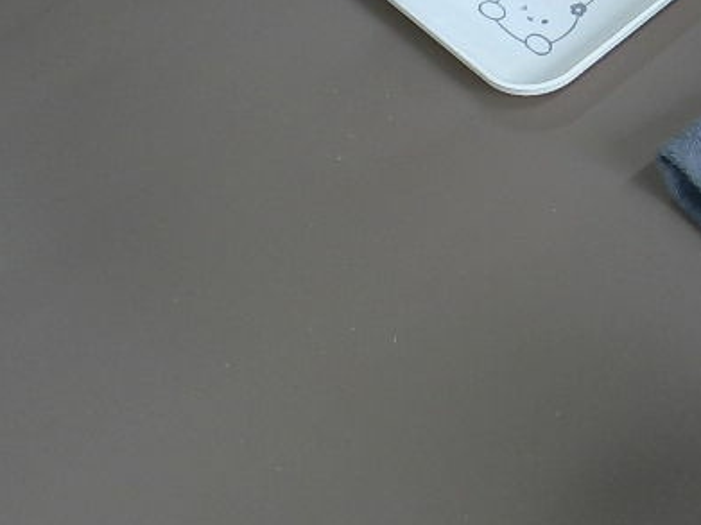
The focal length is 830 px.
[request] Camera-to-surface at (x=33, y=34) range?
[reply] roughly 60.4 cm
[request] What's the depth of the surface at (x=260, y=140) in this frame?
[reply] roughly 49.8 cm
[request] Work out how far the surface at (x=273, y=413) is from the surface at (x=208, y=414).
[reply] roughly 3.4 cm
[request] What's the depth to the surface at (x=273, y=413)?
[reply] roughly 41.1 cm
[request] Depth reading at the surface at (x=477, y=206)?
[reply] roughly 43.4 cm
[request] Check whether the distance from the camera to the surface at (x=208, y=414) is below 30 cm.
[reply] no
